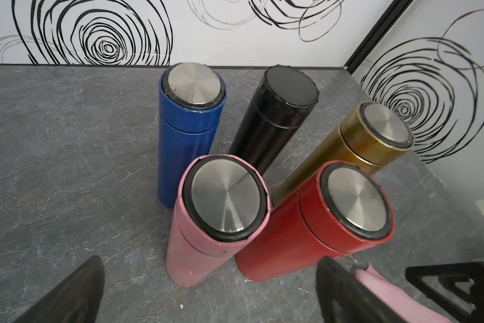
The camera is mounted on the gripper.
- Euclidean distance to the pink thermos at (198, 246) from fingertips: 2 inches
